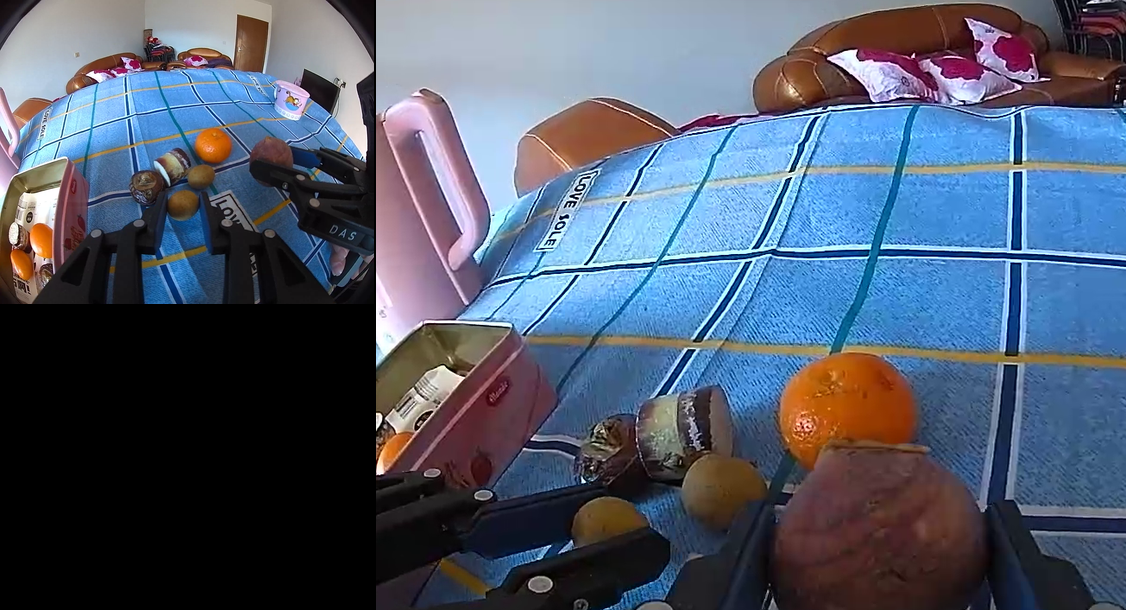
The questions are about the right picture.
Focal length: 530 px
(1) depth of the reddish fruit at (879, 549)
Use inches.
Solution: roughly 3 inches
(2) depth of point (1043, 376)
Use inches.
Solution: roughly 7 inches
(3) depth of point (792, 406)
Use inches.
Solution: roughly 7 inches
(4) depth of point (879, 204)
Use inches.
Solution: roughly 12 inches
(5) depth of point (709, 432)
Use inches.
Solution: roughly 7 inches
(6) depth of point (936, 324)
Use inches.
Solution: roughly 9 inches
